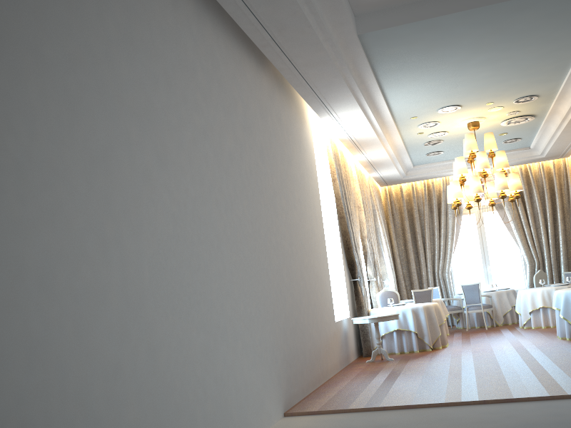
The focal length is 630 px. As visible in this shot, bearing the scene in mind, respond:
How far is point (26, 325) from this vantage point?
303cm

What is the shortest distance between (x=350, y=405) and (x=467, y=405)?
1.23 m

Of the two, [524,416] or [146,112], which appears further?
[524,416]

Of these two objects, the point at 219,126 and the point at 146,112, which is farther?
the point at 219,126

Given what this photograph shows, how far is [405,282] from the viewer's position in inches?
699

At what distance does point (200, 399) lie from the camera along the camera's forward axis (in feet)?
15.8

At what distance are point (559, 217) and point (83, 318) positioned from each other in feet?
50.9

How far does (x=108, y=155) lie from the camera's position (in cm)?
404

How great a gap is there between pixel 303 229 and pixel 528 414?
13.7ft

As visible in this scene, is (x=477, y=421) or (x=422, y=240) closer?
(x=477, y=421)

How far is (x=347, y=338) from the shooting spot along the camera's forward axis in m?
11.0

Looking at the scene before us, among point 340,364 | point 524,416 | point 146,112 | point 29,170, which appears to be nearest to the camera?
point 29,170

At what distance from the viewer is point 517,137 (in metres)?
14.8

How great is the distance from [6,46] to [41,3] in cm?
49

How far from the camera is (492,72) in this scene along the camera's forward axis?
32.4ft

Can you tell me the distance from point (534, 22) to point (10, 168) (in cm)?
709

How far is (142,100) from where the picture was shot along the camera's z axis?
15.2 feet

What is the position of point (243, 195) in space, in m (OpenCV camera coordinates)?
(-0.44, -0.19, 6.56)

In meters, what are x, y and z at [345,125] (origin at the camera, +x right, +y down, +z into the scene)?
(1.03, -1.52, 10.93)

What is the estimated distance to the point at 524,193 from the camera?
55.7 feet

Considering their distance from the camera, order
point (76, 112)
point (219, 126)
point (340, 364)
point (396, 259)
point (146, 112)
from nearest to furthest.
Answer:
point (76, 112), point (146, 112), point (219, 126), point (340, 364), point (396, 259)

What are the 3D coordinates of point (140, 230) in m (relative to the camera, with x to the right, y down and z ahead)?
(-0.99, 0.11, 4.30)

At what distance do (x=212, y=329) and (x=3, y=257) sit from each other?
252cm
